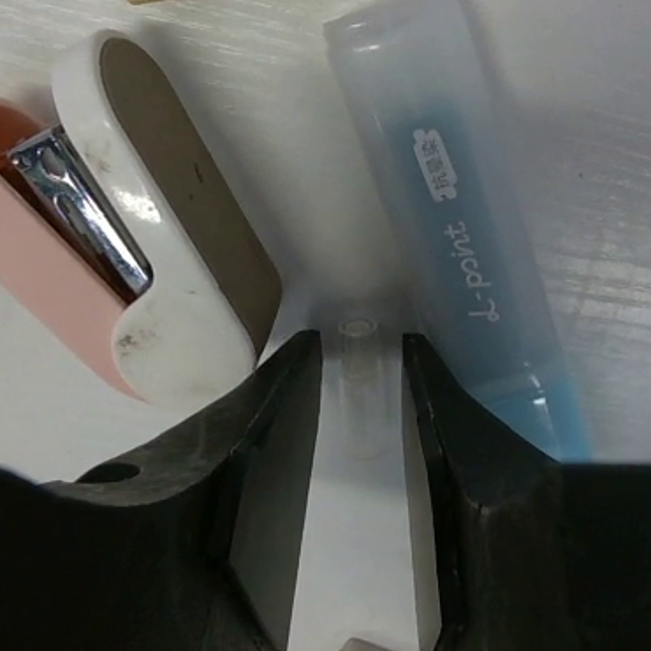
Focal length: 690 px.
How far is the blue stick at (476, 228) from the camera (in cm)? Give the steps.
True span ≈ 2.3 cm
Edge pixels: (405, 252), (522, 213)
Span in the image = √((522 - 405)² + (252 - 213)²) = 123 px
Depth = focal length × true span / span in the image = 690 × 2.3 / 123 = 12.9 cm
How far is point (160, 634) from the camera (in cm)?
6.0
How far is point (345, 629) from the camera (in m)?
0.196
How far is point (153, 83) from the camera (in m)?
0.119
